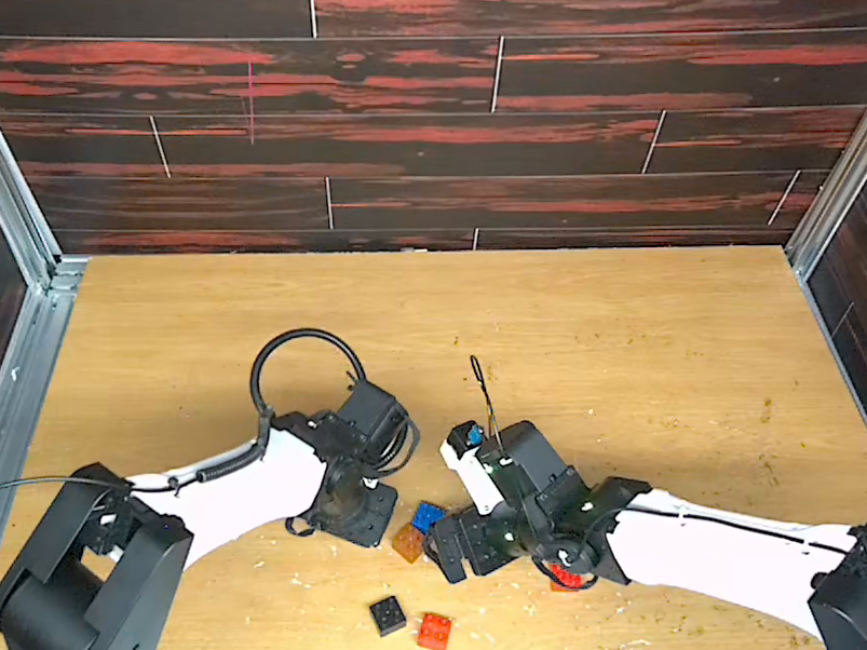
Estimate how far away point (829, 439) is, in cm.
103.2
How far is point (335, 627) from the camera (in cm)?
88.0
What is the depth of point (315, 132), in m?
1.064
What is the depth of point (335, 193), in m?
1.160
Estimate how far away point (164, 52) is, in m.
0.967
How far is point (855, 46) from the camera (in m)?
0.979
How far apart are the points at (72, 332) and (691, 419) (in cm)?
87.4
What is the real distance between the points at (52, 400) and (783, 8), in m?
1.044
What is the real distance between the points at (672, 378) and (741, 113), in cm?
36.4
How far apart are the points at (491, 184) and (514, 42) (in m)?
0.230
